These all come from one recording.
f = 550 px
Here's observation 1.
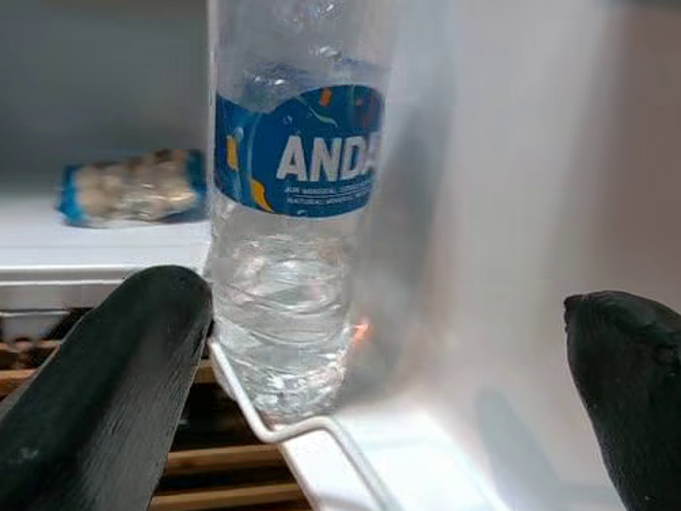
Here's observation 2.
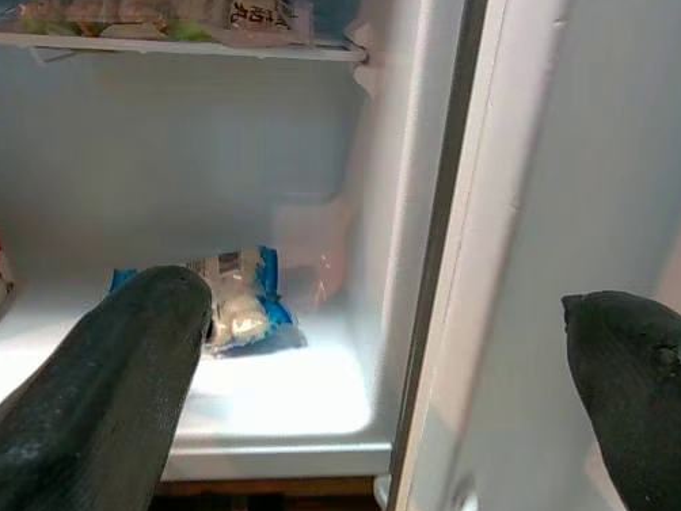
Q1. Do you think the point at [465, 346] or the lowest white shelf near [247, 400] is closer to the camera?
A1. The point at [465, 346]

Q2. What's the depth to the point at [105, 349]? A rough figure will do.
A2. About 67 mm

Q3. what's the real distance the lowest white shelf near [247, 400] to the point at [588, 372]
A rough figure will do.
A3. About 264 mm

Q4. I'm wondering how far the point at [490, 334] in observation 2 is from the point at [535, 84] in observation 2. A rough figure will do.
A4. About 67 mm

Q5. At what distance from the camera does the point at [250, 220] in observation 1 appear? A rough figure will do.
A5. About 207 mm

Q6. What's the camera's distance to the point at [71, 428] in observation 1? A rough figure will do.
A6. About 57 mm

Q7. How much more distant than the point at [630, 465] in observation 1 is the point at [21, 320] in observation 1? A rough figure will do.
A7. About 306 mm

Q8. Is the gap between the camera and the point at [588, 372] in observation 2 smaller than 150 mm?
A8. Yes

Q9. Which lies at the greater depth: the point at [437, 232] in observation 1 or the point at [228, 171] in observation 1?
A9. The point at [437, 232] in observation 1

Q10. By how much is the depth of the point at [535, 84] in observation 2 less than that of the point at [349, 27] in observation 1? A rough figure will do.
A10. 66 mm

